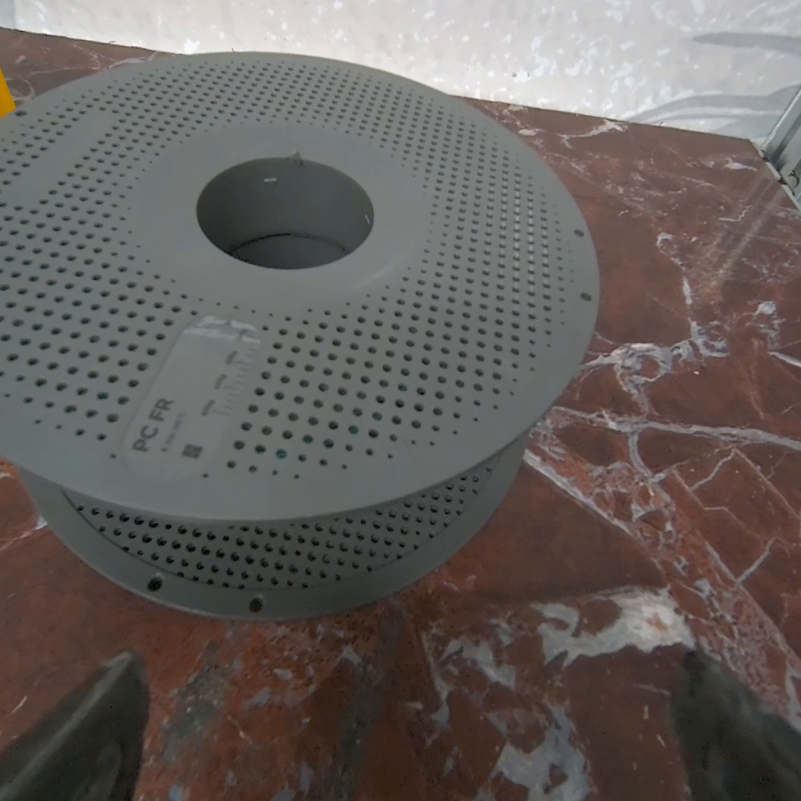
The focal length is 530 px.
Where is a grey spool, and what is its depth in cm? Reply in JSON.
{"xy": [81, 267], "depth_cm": 14.0}
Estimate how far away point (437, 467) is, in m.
0.119
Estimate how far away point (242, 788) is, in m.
0.133
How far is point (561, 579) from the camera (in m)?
0.176
